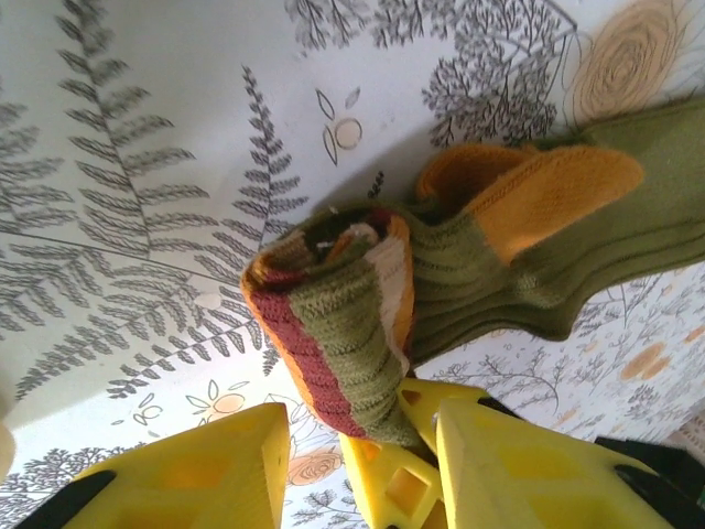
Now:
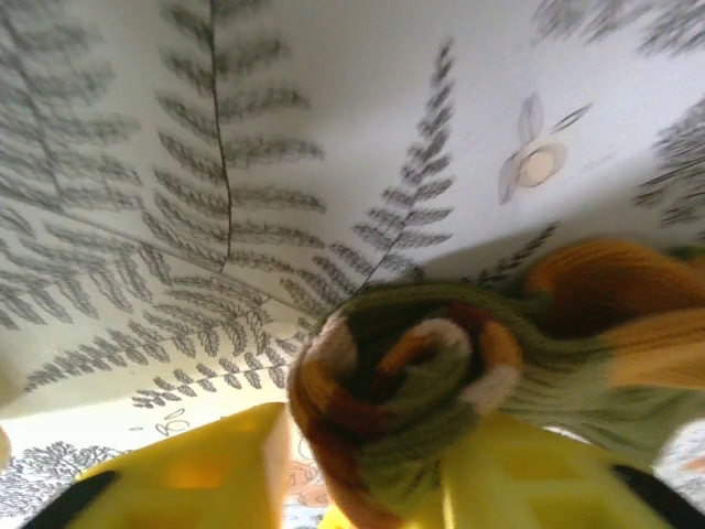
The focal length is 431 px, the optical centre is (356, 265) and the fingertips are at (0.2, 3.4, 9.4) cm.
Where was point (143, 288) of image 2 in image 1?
[93, 283]
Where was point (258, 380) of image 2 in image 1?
[206, 352]
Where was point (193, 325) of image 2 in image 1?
[139, 309]
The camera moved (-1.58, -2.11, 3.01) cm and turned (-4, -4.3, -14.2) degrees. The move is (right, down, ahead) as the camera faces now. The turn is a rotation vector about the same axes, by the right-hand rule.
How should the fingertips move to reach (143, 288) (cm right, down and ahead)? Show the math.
Same point in image 1: (93, 283)
Lens distortion: small
With the camera's turn undone = (93, 283) rotated by (4, 4.3, 14.2) degrees = (141, 194)
Shift in y = 194 - 288 = -94 px
Pixels from centre = 194 - 265 = -71 px
Depth = (focal length × move down - pixels from centre × move ahead) / shift = (431 × (-2.11) - (-71) × 3.01) / (-94) = (-909.41 - (-213.71)) / (-94) = -695.7 / (-94) = 7.4 cm
Right of the camera = (x - centre x) × depth / focal length = (143 - 356) × 7.4 / 431 = -3.7 cm
Down from the camera = (y - centre y) × depth / focal length = (288 - 265) × 7.4 / 431 = 0.4 cm
From the fingertips = (right, down, depth) - fingertips = (-3.7, 0.4, 7.4) - (0.2, 3.4, 9.4) = (-3.9, -3.0, -2.0) cm
Would closing now pinch that exact spot? no
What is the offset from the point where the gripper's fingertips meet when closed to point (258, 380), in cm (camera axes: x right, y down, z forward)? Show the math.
Same point in image 1: (206, 352)
Lens distortion: small
With the camera's turn undone = (206, 352) rotated by (4, 4.3, 14.2) degrees = (230, 286)
Shift in y = 286 - 380 = -94 px
Pixels from centre = 286 - 265 = 21 px
Depth = (focal length × move down - pixels from centre × move ahead) / shift = (431 × (-2.11) - 21 × 3.01) / (-94) = (-909.41 - 63.21) / (-94) = -972.62 / (-94) = 10.3 cm
Right of the camera = (x - centre x) × depth / focal length = (258 - 356) × 10.3 / 431 = -2.3 cm
Down from the camera = (y - centre y) × depth / focal length = (380 - 265) × 10.3 / 431 = 2.7 cm
From the fingertips = (right, down, depth) - fingertips = (-2.3, 2.7, 10.3) - (0.2, 3.4, 9.4) = (-2.5, -0.7, 0.9) cm
Would closing now pinch that exact spot? maybe
